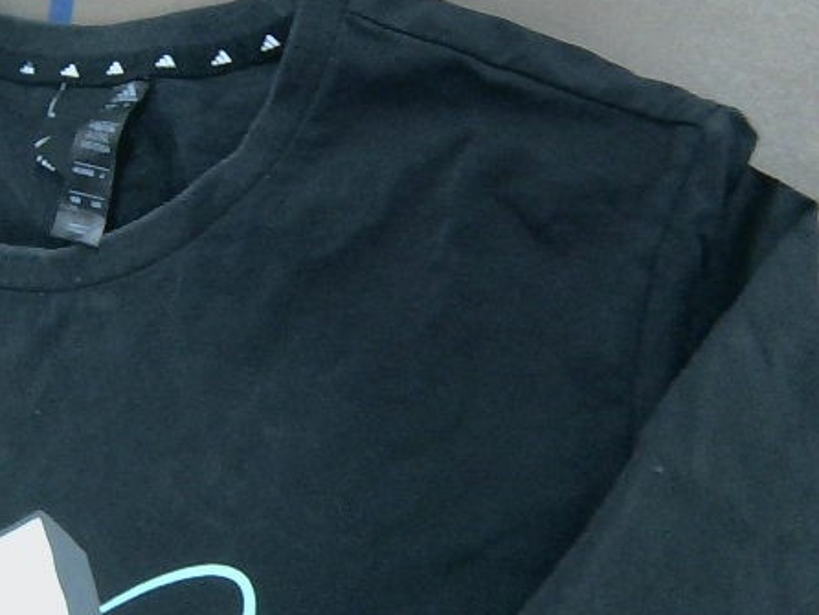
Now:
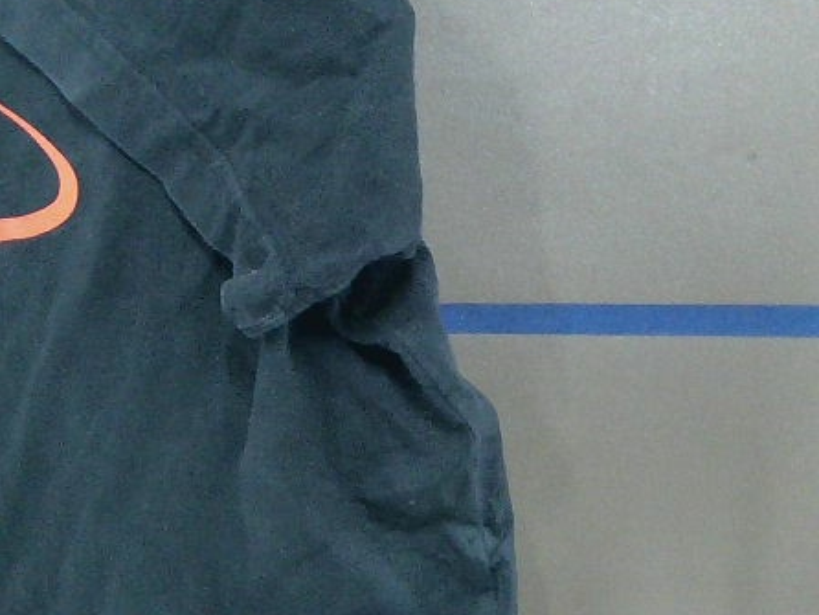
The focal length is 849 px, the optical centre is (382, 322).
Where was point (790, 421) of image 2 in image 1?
out of view
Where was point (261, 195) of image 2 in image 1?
out of view
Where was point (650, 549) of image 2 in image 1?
out of view
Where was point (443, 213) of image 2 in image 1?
out of view
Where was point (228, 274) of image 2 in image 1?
out of view
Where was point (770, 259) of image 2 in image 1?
out of view
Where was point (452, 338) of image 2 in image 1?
out of view
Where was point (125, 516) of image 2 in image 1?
out of view
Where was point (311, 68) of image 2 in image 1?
out of view
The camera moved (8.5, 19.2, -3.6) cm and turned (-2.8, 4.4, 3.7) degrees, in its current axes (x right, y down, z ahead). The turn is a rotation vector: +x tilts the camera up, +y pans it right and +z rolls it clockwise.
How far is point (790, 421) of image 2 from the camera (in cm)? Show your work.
In image 1: out of view, so can't triangulate
Depth ≈ 26.0 cm
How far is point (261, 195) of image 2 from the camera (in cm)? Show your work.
In image 1: out of view, so can't triangulate
Depth ≈ 26.2 cm
